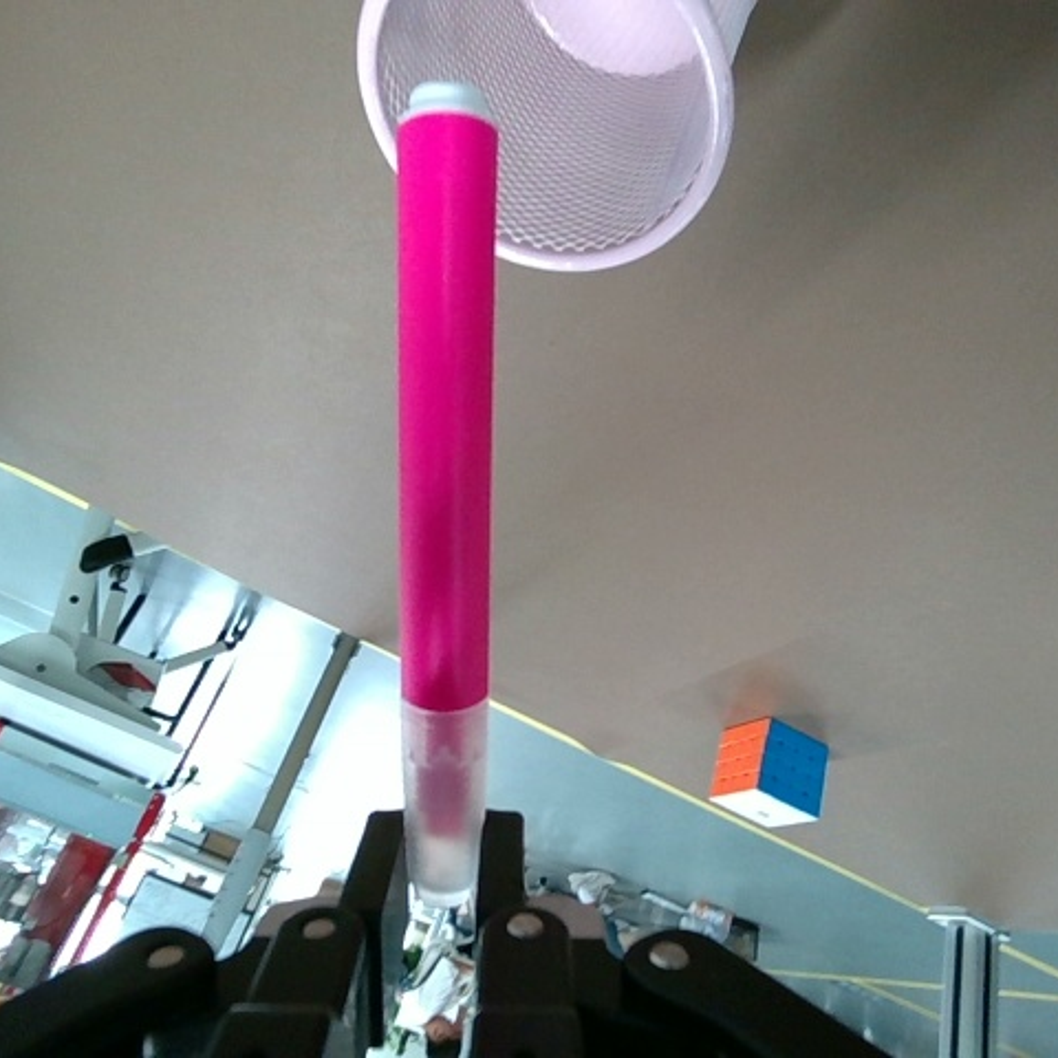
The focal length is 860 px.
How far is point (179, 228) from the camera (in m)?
0.399
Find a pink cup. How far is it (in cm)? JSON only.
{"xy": [622, 155], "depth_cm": 24.4}
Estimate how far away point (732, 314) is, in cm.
34.5
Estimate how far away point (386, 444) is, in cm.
50.0
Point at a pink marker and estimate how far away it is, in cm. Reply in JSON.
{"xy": [448, 400], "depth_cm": 11.9}
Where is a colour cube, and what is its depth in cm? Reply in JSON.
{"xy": [770, 768], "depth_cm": 63.3}
